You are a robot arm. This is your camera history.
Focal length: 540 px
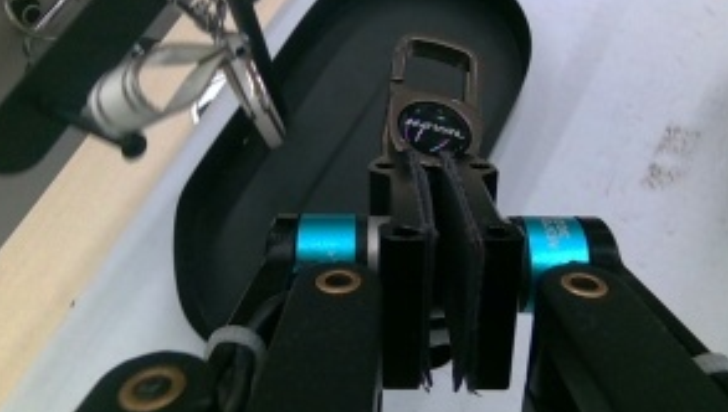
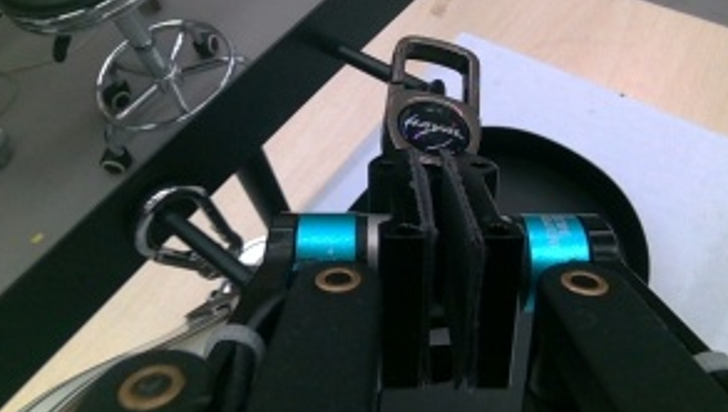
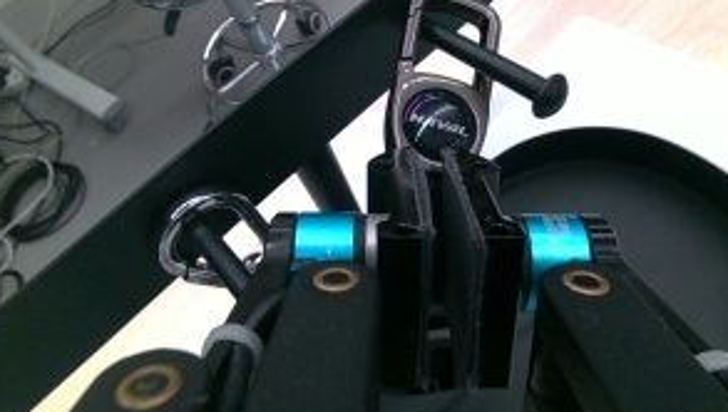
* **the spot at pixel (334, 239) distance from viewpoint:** 8.6 centimetres
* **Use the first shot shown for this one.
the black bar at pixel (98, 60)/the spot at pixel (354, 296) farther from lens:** the black bar at pixel (98, 60)
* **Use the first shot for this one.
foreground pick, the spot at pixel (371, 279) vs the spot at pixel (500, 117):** the spot at pixel (371, 279)
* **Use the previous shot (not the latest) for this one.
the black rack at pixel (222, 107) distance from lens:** 13.9 centimetres
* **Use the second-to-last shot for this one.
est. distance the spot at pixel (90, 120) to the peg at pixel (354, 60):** 136.7 centimetres
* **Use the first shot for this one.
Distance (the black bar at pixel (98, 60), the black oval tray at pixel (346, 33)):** 23.1 centimetres
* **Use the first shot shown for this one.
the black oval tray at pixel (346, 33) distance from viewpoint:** 38.7 centimetres
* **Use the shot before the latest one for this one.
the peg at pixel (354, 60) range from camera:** 15.3 centimetres
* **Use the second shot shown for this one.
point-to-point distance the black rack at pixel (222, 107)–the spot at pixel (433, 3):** 36.0 centimetres
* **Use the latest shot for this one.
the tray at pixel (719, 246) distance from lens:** 25.4 centimetres
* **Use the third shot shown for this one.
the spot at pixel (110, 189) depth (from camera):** 129.5 centimetres
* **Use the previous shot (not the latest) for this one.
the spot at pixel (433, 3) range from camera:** 45.2 centimetres
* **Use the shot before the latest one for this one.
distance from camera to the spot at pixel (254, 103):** 14.7 centimetres
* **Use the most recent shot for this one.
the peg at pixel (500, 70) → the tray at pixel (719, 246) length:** 21.2 centimetres
